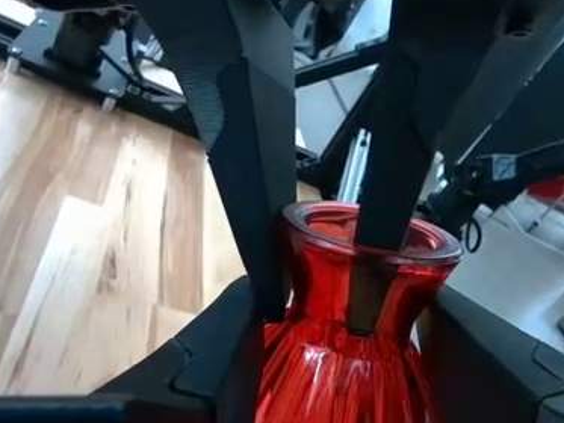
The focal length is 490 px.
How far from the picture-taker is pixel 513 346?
7.1 cm

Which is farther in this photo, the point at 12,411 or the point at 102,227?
the point at 102,227

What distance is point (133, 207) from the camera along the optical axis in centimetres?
48.2

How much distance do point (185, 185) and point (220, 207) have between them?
4.7 cm

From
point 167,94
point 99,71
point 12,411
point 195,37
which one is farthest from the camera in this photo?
point 167,94

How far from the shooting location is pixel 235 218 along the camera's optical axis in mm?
94

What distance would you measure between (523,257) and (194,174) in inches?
147.49

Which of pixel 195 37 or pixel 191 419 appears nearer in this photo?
pixel 191 419

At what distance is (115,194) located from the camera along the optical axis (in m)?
0.484

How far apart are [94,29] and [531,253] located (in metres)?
4.075

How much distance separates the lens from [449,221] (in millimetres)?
816

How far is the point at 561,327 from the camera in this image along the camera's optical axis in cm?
307.5

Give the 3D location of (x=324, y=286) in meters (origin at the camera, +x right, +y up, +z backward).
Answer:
(0.008, -0.014, -0.090)

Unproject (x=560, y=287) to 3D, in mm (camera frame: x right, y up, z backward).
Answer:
(2136, -586, -3639)

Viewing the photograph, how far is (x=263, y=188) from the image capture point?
0.304 feet

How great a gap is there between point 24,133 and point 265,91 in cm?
46.2

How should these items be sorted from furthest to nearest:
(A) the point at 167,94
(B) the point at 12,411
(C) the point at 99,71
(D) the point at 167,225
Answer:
(A) the point at 167,94 → (C) the point at 99,71 → (D) the point at 167,225 → (B) the point at 12,411

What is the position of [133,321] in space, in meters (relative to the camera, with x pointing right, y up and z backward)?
(-0.113, -0.084, -0.377)

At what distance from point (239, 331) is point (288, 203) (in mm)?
33

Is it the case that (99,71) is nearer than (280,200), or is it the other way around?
(280,200)

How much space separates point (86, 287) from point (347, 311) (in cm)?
33.4

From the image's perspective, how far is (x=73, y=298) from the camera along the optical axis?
1.201ft

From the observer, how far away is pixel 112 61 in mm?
607
